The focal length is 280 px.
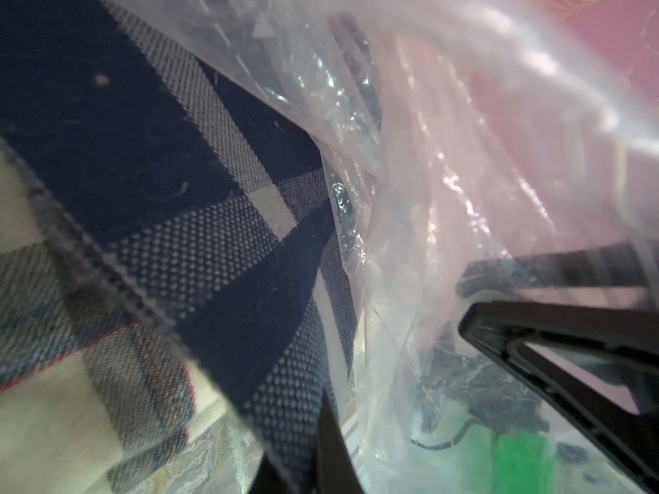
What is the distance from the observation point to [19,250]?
8.6 centimetres

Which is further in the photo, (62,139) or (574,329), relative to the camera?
(574,329)

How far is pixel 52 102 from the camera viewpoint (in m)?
0.05

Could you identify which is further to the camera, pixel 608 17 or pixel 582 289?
pixel 608 17

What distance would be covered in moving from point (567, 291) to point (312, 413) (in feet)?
0.30

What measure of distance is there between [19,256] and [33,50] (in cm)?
6.9

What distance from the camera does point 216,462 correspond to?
0.21m

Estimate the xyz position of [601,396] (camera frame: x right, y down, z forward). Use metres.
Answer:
(0.088, 0.046, 0.099)

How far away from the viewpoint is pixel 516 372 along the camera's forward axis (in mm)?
110

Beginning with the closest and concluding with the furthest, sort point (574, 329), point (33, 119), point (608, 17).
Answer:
point (33, 119) < point (574, 329) < point (608, 17)

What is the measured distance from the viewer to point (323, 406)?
0.08m

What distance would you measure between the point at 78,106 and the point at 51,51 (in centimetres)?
1.3

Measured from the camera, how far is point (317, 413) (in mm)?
76

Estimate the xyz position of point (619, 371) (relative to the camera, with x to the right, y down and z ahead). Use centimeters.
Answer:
(9.4, 3.8, 10.0)

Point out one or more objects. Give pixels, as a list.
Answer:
- scarf (169, 192)

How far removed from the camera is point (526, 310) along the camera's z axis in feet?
0.33

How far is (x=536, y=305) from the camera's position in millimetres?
101
